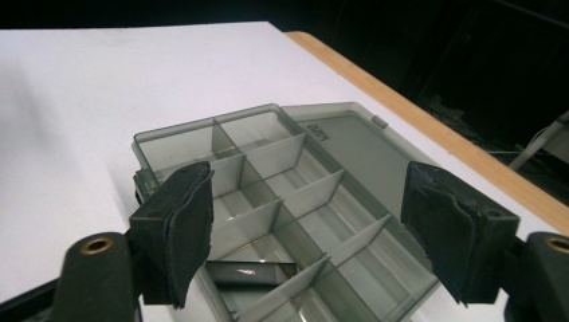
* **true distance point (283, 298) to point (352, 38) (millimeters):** 1646
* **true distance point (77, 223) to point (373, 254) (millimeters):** 215
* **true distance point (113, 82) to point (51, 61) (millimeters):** 75
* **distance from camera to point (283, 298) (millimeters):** 175
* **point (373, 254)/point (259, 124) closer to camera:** point (373, 254)
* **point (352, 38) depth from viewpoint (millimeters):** 1590
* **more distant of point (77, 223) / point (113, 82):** point (113, 82)
